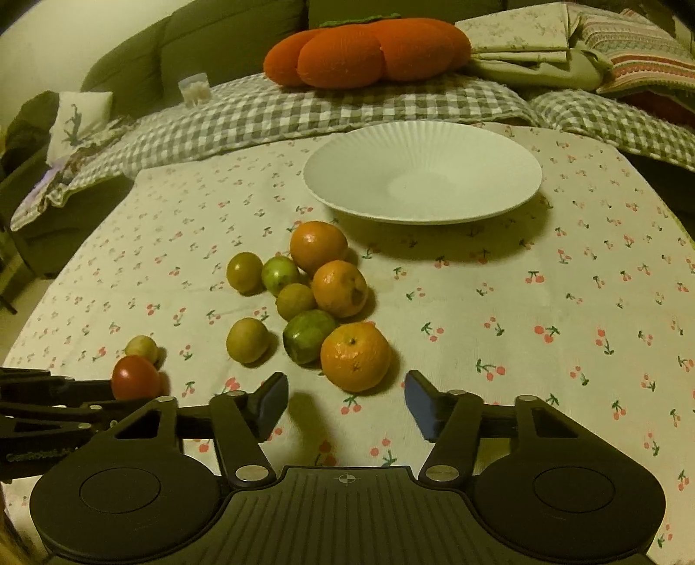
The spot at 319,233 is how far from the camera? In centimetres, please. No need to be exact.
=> 22
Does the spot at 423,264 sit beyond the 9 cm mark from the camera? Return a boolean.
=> True
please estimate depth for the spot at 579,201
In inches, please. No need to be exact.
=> 10
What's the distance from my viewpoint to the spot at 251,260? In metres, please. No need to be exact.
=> 0.23
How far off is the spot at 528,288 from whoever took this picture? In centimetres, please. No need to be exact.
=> 19
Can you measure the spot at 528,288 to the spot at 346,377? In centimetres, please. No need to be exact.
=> 14
